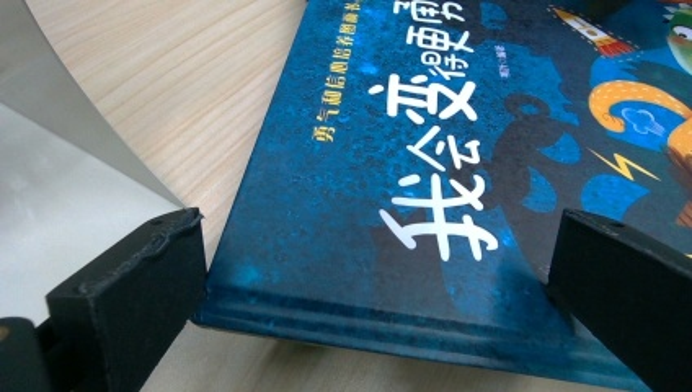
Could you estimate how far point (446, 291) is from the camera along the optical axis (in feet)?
0.282

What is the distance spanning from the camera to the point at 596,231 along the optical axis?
72 mm

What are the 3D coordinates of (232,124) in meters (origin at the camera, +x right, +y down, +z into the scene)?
(-0.057, -0.036, 0.177)

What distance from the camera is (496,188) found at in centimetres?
10.3

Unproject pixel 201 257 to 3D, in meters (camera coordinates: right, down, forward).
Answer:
(-0.034, 0.014, 0.083)

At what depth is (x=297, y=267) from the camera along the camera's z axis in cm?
8.8

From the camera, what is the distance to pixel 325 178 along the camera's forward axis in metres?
0.102

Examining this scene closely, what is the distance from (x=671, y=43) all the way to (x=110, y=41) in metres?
0.295

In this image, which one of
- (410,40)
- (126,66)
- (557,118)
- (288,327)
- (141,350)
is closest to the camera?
(141,350)

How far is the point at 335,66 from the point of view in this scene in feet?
0.455

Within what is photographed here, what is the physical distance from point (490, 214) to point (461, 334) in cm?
3.4

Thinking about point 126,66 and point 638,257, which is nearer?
point 638,257

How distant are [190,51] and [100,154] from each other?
0.087 m

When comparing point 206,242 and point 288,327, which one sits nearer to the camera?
point 288,327

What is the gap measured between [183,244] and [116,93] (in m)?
0.153

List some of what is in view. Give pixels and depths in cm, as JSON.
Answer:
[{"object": "book", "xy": [392, 164], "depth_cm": 10.6}]

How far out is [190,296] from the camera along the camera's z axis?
0.078 metres

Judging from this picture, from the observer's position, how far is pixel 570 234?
3.11 inches
